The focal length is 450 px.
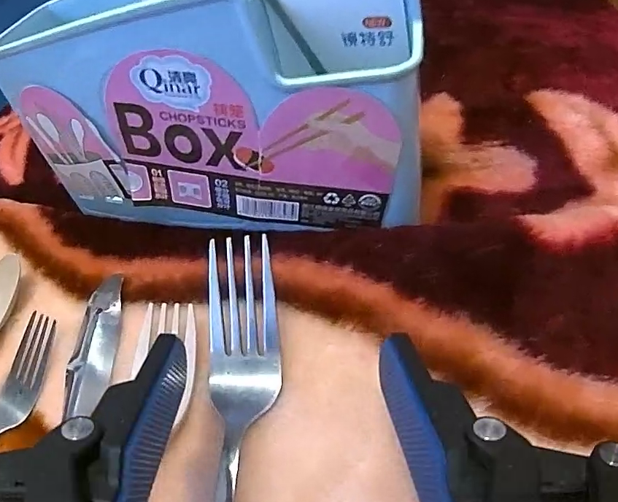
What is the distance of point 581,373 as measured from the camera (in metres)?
0.124

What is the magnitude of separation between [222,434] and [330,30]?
16.3 cm

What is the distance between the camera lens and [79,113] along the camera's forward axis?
160 millimetres

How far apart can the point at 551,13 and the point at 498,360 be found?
11.63 inches

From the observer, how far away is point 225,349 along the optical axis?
0.154m

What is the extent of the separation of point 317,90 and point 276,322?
0.080 meters

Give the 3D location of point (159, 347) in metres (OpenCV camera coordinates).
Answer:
(-0.038, 0.025, 0.108)

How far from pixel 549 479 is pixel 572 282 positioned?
0.311 ft

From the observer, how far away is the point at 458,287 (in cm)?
15.5

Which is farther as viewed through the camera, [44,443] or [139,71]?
[139,71]

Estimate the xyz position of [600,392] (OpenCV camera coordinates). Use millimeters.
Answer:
(96, 47, 119)

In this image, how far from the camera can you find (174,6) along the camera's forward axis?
4.60 inches

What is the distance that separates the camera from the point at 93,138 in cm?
17.1

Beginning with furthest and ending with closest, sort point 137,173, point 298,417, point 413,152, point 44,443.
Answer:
point 137,173, point 413,152, point 298,417, point 44,443

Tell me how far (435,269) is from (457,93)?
4.77 inches

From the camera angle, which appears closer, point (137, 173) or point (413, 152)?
point (413, 152)

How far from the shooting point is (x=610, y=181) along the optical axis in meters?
0.182

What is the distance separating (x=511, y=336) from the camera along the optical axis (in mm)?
139

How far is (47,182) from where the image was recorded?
0.273m

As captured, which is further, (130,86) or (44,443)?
(130,86)

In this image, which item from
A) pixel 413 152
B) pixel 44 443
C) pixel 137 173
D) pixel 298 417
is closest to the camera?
pixel 44 443

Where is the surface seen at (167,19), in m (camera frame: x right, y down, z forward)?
(-0.043, -0.072, 0.121)

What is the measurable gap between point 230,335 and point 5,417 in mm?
109
